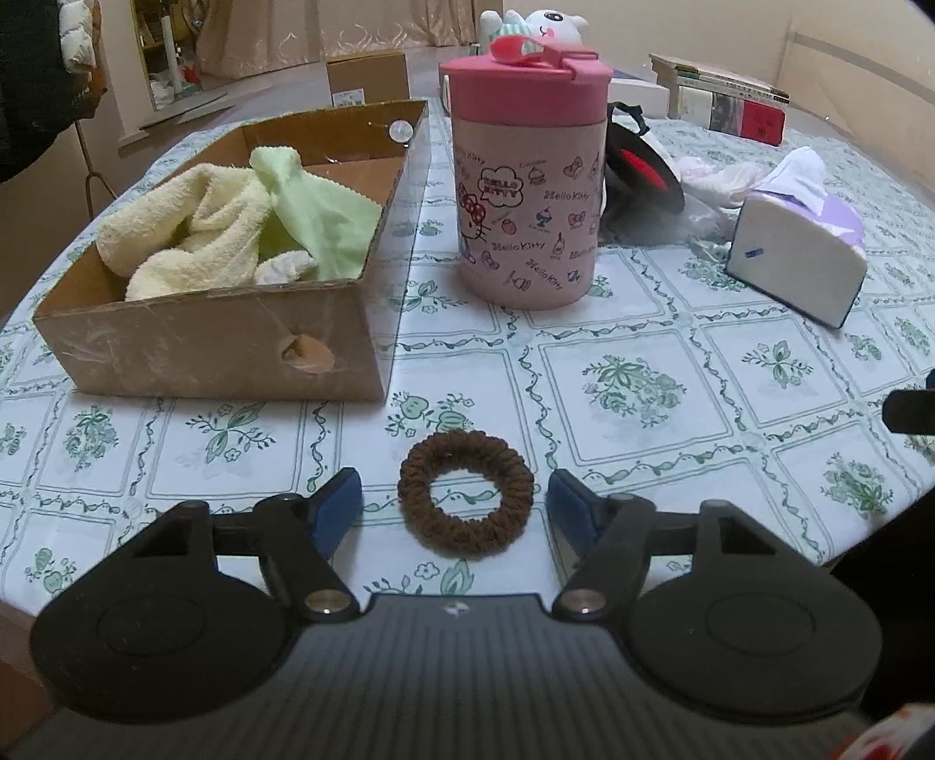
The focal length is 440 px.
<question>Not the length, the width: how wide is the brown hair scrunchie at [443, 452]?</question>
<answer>~49 millimetres.</answer>
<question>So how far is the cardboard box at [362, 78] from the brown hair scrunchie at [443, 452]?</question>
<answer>~616 millimetres.</answer>
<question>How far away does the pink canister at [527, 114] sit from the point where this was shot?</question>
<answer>~169 millimetres.</answer>
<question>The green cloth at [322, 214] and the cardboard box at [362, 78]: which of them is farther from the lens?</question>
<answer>The cardboard box.</answer>
